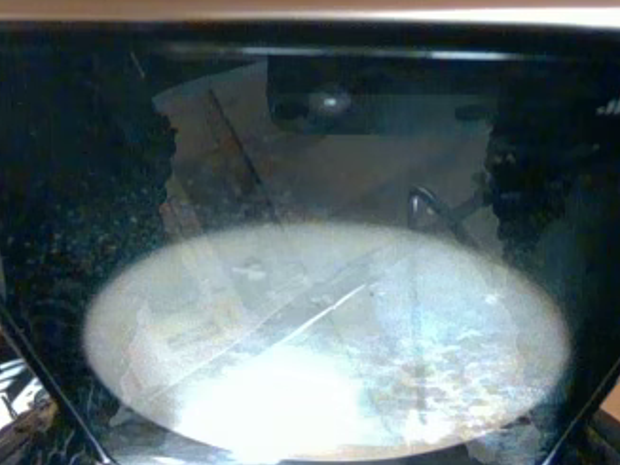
How far does the spot at <277, 211> lie from the point of view of this shot?
(A) 6.2 centimetres
(B) 11.5 centimetres
A

Need to know if the spot at <205, 427> is further from the camera than the spot at <387, 101>.
(A) Yes
(B) No
A

Give the depth of the spot at <522, 181> relative to the camera.
(A) 36.0 centimetres
(B) 10.5 centimetres
(C) 5.7 centimetres
(D) 19.5 centimetres
C

Report the point-to-point distance between the spot at <522, 181> and the spot at <387, 101>. I need it in cm.
1.6 centimetres

